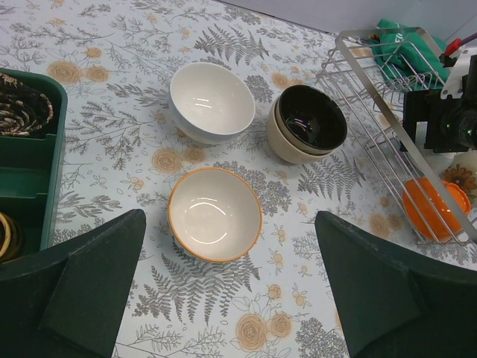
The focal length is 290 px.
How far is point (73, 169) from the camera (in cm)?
34.1
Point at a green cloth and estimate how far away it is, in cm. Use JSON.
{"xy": [391, 40], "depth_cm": 70.2}
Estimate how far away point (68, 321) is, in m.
0.082
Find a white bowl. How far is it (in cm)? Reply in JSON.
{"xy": [212, 104], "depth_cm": 42.9}
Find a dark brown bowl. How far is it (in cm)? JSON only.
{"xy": [311, 122], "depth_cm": 46.1}
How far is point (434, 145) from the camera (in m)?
0.461
